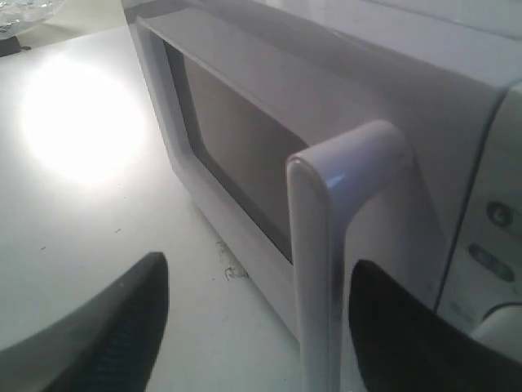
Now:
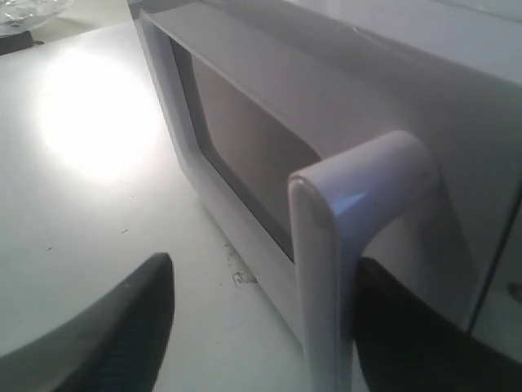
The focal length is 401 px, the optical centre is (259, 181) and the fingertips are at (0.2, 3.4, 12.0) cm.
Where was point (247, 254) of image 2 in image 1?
[239, 250]
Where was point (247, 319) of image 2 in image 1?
[238, 311]
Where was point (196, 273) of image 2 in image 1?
[190, 269]
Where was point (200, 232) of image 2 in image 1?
[192, 230]
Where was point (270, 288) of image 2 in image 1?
[261, 282]
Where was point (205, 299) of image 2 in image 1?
[198, 293]
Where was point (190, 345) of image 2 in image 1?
[185, 336]
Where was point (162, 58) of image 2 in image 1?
[156, 60]
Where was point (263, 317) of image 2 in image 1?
[255, 309]
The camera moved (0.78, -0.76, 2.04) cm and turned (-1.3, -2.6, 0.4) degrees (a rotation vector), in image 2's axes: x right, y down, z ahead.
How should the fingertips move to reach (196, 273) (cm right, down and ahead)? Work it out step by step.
Same point in image 1: (190, 269)
Lens distortion: small
With the camera's turn undone = (190, 269) rotated by (1.3, 2.6, -0.4) degrees = (209, 259)
Disparity in y = 259 - 273 = -14 px
Pixels from centre = 259 - 181 = 78 px
Depth = (focal length * move down - pixels from centre * move ahead) / disparity = (401 * (-0.76) - 78 * 2.04) / (-14) = (-304.76 - 159.12) / (-14) = -463.88 / (-14) = 33.1 cm
Right of the camera = (x - centre x) * depth / focal length = (196 - 259) * 33.1 / 401 = -5.2 cm
Down from the camera = (y - centre y) * depth / focal length = (273 - 181) * 33.1 / 401 = 7.6 cm
Offset = (right, down, depth) - fingertips = (-5.2, 7.6, 33.1) - (0.2, 3.4, 12.0) = (-5.4, 4.2, 21.1) cm
Would closing now pinch that exact spot? no
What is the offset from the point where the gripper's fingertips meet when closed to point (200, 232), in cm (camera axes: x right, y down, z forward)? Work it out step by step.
Same point in image 1: (192, 230)
Lens distortion: small
With the camera's turn undone = (192, 230) rotated by (1.3, 2.6, -0.4) degrees = (211, 221)
Disparity in x = 211 - 200 = 11 px
Pixels from centre = 211 - 259 = -48 px
Depth = (focal length * move right - pixels from centre * move ahead) / disparity = (401 * 0.78 - (-48) * 2.04) / 11 = (312.78 - (-97.92)) / 11 = 410.7 / 11 = 37.3 cm
Right of the camera = (x - centre x) * depth / focal length = (200 - 259) * 37.3 / 401 = -5.5 cm
Down from the camera = (y - centre y) * depth / focal length = (232 - 181) * 37.3 / 401 = 4.7 cm
Offset = (right, down, depth) - fingertips = (-5.5, 4.7, 37.3) - (0.2, 3.4, 12.0) = (-5.7, 1.3, 25.3) cm
Would closing now pinch that exact spot? no
